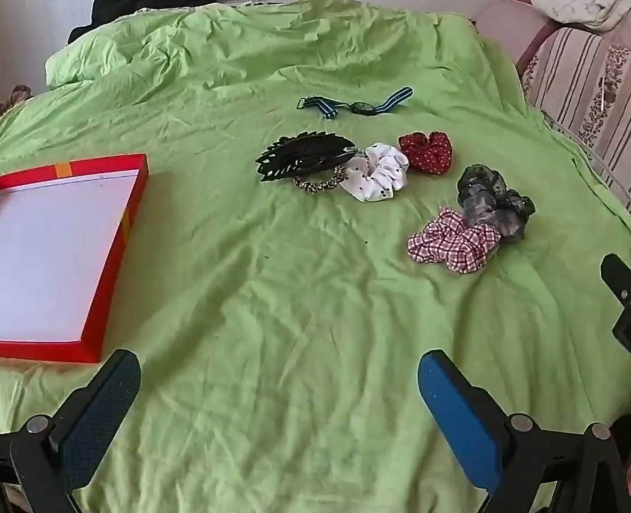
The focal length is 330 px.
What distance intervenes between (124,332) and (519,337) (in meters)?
0.32

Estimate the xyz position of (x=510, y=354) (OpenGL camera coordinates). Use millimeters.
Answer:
(162, -79, -227)

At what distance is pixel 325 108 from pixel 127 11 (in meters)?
0.58

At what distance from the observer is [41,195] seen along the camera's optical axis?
30.6 centimetres

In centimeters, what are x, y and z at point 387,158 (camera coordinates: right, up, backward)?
(8.5, 11.2, -36.3)

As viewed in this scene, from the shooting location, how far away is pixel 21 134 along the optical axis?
414 millimetres

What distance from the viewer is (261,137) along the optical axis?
1.421 ft

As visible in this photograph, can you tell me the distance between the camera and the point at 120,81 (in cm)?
49.4

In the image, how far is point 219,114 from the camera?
480mm

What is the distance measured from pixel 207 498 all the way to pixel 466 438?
16.2 centimetres

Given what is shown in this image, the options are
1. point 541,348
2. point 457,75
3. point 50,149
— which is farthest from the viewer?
point 457,75

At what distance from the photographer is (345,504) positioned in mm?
155

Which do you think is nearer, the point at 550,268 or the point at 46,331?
the point at 46,331

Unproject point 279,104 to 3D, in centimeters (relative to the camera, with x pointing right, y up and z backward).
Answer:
(-5.8, 26.4, -52.4)

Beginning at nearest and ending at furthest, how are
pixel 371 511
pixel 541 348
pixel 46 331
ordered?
pixel 371 511, pixel 46 331, pixel 541 348

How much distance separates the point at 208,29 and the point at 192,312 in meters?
0.61

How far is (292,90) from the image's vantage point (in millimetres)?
555

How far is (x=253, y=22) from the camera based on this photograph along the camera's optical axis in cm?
53.9

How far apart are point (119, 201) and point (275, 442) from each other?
0.952 feet

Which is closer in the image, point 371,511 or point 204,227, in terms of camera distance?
point 371,511

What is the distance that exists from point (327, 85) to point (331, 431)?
58.8 centimetres

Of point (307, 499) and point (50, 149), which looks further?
point (50, 149)

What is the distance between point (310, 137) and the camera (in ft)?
1.15
